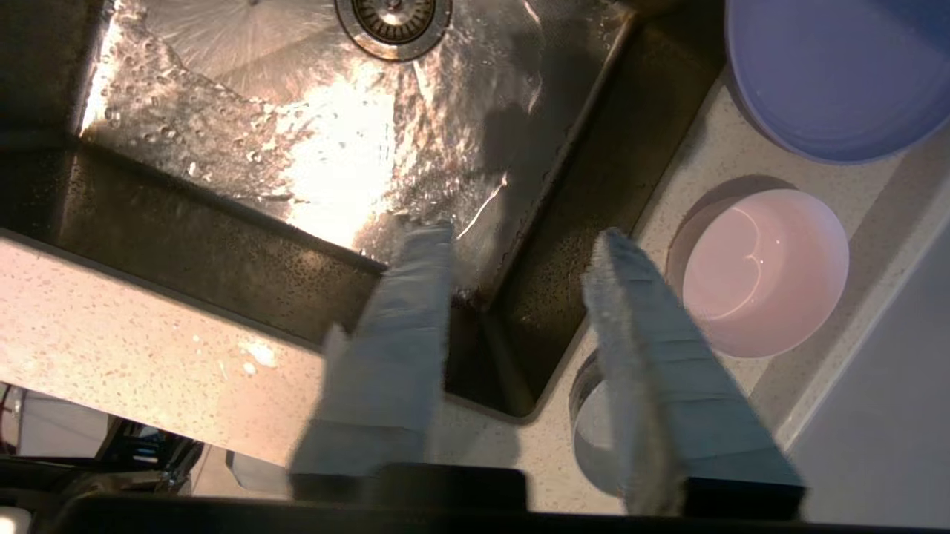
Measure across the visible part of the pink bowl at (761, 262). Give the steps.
True size ≈ 11.1 cm
Endpoints: (725, 208), (810, 335)
Size in the image = sqrt((810 - 725)^2 + (335 - 208)^2) = 153 px
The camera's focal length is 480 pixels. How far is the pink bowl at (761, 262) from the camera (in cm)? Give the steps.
Depth = focal length * true size / size in the image = 480 * 11.1 / 153 = 34.8 cm
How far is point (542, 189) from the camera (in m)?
0.558
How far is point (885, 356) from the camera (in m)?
0.341
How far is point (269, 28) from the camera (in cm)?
48.3
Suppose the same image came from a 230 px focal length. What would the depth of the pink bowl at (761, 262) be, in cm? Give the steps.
Depth = focal length * true size / size in the image = 230 * 11.1 / 153 = 16.7 cm
